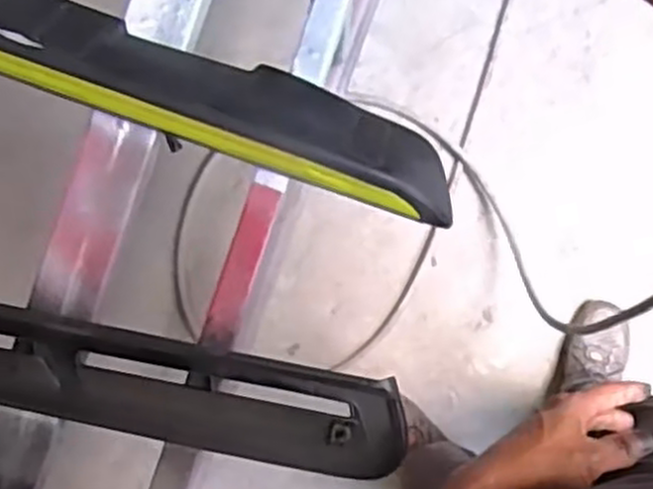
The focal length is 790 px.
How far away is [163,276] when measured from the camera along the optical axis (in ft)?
4.585

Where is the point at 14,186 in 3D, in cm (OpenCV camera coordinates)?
(-53.9, -9.6, 142.0)

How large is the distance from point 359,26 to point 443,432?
0.713 meters

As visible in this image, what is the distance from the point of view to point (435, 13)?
4.798ft

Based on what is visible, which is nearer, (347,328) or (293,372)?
(293,372)

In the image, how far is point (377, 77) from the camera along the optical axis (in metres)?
1.441

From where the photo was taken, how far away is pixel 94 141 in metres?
0.616

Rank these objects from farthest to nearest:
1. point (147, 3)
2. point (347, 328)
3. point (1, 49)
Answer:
point (347, 328) → point (147, 3) → point (1, 49)

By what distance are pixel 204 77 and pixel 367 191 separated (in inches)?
5.71

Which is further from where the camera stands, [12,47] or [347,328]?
[347,328]

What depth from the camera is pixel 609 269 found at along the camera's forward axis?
1392mm

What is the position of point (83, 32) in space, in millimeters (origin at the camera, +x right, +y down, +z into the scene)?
(-175, -153, 602)

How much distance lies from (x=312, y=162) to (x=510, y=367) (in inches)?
35.43

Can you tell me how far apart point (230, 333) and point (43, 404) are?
147 millimetres

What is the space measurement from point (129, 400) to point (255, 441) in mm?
99

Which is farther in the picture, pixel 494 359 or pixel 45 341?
pixel 494 359

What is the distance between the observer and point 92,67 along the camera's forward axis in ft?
1.917

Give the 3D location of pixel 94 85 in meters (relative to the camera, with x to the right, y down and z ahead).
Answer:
(-0.164, -0.111, 0.585)

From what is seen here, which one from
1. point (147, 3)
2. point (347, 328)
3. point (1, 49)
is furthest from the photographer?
point (347, 328)

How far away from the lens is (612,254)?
1.401 meters

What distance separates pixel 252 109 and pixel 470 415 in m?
0.937

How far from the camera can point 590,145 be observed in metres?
1.434

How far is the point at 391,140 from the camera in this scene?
61.8cm
